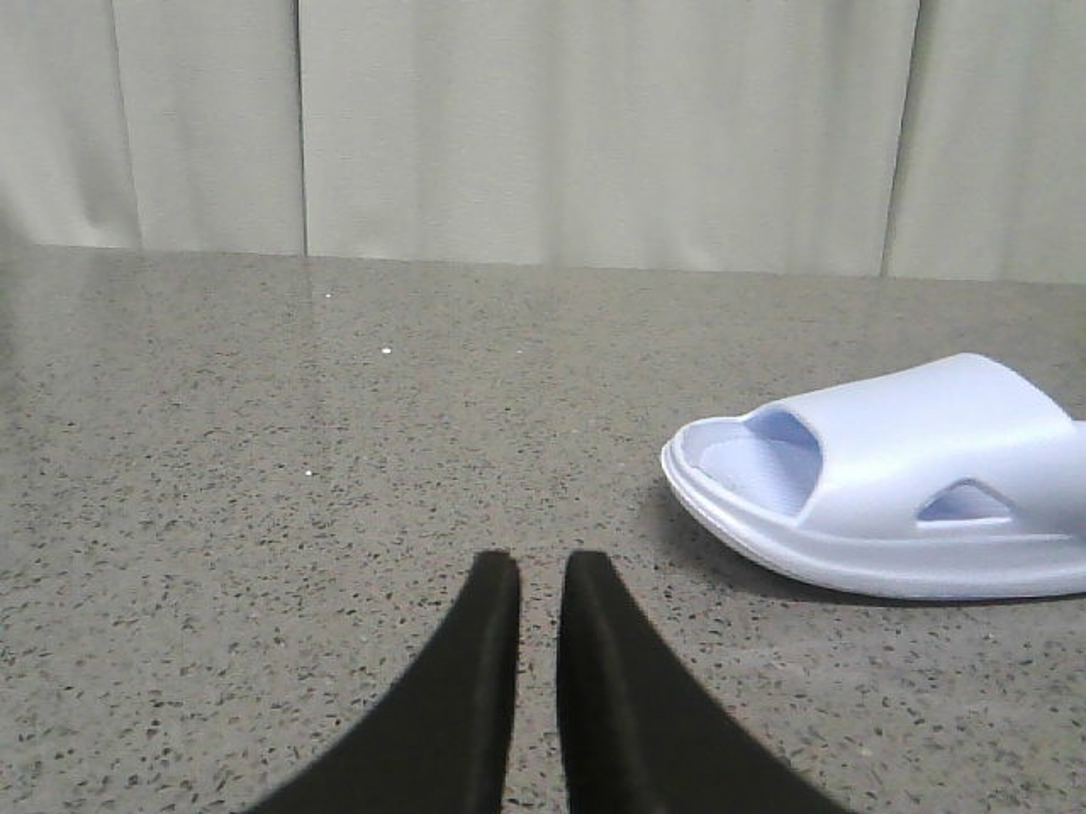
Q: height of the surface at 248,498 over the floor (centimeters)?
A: 0.0
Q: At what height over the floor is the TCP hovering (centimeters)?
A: 9.2
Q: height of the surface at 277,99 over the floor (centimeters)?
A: 10.9
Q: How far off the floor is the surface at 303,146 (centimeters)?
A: 7.9
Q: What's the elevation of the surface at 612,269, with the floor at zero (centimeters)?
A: 0.0
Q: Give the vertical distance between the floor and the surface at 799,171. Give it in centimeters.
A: 7.5
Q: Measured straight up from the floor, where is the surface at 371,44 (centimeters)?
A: 14.8
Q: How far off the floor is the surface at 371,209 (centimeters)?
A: 3.6
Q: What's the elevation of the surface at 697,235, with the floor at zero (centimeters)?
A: 2.5
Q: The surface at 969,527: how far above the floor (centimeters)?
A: 2.7
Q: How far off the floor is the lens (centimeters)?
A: 16.7
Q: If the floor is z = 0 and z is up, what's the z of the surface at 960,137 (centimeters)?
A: 10.2
